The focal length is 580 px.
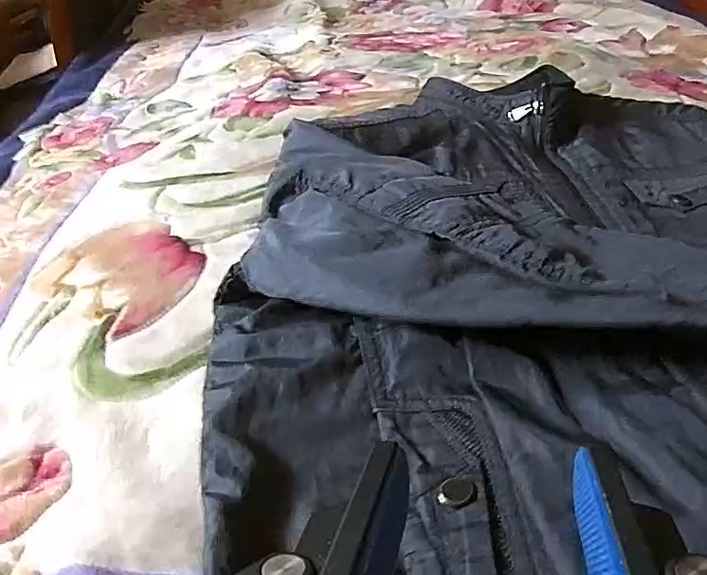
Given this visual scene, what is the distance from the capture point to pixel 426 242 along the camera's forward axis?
0.349 metres

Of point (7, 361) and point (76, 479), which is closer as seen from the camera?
point (76, 479)

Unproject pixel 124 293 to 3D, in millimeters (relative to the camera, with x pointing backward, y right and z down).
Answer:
(-392, -163, 3)

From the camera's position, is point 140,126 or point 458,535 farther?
point 140,126

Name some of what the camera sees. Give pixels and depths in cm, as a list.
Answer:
- floral bed (32, 267): 45.1 cm

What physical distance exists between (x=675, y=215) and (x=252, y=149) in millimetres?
404

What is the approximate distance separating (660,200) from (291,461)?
0.353m

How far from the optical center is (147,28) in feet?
4.190

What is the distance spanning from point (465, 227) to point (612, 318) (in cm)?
13.4

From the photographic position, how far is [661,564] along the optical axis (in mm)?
69

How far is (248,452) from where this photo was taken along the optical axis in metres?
0.244

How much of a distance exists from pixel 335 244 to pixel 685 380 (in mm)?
209

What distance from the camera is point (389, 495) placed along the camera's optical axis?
3.84 inches

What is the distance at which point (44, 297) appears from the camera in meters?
0.407

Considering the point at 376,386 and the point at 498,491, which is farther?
the point at 376,386

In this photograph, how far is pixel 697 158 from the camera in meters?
0.465

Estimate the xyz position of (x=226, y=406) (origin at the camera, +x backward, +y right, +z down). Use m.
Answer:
(-0.265, -0.060, 0.054)

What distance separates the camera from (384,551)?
0.088 m
